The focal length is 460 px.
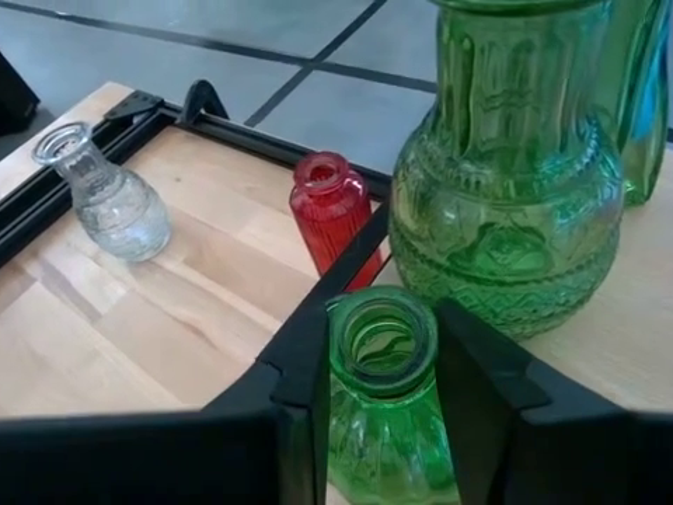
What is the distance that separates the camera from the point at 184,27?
261.6 centimetres

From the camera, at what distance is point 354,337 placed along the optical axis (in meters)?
0.11

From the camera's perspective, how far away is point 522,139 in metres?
0.12

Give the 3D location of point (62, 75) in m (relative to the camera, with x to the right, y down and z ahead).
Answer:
(-1.565, -1.013, 2.562)

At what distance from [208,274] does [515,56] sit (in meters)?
0.36

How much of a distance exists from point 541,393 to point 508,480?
0.043 feet

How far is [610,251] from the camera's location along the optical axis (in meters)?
0.15

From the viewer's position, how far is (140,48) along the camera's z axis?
256.5 cm

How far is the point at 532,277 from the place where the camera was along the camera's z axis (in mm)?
141

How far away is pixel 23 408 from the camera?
37.5 cm

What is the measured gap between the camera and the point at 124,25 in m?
2.80

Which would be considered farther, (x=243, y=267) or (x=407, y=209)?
(x=243, y=267)

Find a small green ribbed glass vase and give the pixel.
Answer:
[379,386]

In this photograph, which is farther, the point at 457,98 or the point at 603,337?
the point at 603,337

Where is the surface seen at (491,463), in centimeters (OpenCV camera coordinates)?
(2.4, 3.2, 6.9)

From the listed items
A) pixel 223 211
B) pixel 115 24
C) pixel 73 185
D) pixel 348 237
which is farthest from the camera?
pixel 115 24

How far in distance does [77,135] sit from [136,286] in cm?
14.4

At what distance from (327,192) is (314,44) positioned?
216.0cm
